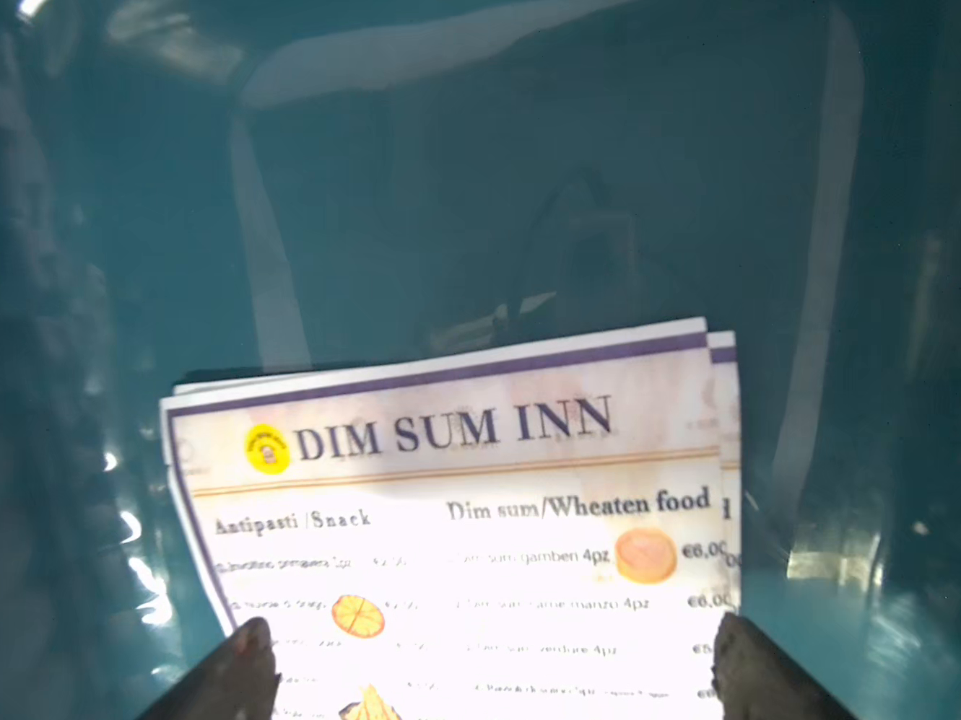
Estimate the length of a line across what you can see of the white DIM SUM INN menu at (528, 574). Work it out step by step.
True size: about 14.9 cm
Opposite edges: (206, 587), (737, 567)
Size in pixels = sqrt((737 - 206)^2 + (587 - 567)^2) = 531 px
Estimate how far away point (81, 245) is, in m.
0.12
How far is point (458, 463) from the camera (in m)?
0.12
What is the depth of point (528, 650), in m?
0.13
